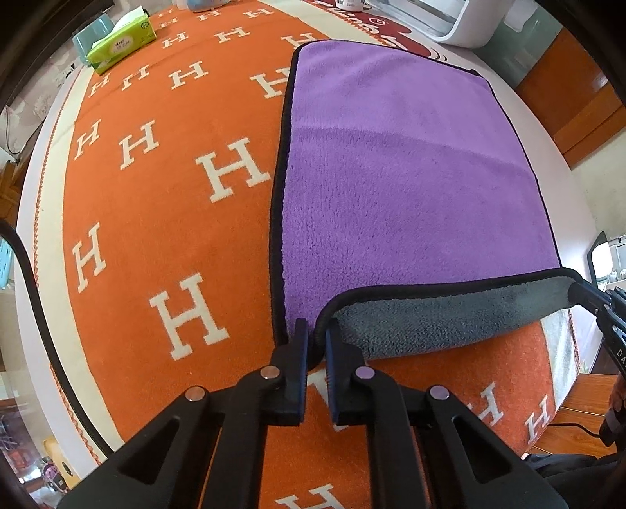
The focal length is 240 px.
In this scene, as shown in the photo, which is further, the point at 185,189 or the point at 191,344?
the point at 185,189

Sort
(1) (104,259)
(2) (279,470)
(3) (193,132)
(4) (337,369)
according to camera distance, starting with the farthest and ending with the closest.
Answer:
(3) (193,132)
(1) (104,259)
(2) (279,470)
(4) (337,369)

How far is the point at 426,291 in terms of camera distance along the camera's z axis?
0.435 feet

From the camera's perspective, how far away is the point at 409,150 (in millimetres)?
165

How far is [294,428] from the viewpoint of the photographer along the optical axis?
12.8 cm

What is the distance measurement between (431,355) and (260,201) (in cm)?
15.5

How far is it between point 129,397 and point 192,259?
0.121m

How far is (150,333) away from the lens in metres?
0.134

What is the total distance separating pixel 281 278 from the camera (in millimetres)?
139

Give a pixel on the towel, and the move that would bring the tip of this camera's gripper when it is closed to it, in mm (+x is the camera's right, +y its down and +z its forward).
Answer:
(391, 176), offset (57, -98, 28)

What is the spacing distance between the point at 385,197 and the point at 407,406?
12.9cm

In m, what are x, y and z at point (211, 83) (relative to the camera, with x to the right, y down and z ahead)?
(-0.104, -0.188, 0.180)

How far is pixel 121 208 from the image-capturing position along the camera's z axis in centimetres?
15.0

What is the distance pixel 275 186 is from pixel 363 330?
0.345ft

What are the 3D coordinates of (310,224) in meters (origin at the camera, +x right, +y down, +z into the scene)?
(-0.001, -0.025, 0.147)

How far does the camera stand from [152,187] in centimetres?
15.4

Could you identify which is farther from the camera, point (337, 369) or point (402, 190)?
point (402, 190)

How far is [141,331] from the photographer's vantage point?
0.133 meters
